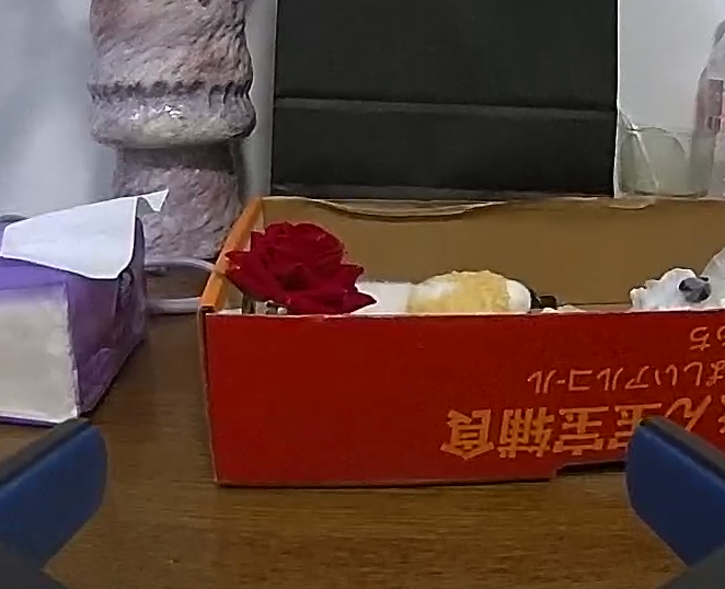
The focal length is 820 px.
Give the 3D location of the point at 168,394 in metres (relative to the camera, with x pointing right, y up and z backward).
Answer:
(-0.095, -0.050, -0.391)

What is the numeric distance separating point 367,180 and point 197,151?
13.2 centimetres

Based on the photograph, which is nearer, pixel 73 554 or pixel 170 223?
pixel 73 554

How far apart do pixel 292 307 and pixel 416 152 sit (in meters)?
0.299

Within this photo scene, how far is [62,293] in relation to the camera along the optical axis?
1.092ft

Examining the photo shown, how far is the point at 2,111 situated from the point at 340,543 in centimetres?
61.3

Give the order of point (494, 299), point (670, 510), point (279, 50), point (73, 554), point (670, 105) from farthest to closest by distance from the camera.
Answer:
point (670, 105)
point (279, 50)
point (494, 299)
point (73, 554)
point (670, 510)

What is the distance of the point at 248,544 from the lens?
0.891ft

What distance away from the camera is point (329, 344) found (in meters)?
0.287

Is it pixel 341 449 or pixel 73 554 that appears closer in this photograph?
pixel 73 554

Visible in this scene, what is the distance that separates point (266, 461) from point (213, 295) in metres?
0.066

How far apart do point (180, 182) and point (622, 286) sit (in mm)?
334

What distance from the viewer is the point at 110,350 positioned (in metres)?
0.388

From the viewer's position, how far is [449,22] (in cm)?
57.0

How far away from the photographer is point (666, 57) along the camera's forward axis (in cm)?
66.7

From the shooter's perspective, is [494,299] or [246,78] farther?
[246,78]

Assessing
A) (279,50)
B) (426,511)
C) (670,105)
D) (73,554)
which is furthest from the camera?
(670,105)

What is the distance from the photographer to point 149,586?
0.247 meters

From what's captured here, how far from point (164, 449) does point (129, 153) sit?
34.0 centimetres

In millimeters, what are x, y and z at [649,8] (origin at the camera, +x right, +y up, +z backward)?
(253, 248, -656)

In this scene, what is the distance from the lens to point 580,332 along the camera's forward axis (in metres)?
0.289

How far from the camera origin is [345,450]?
30.2 cm

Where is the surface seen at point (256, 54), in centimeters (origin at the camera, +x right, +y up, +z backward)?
(-9.1, 20.4, -67.3)
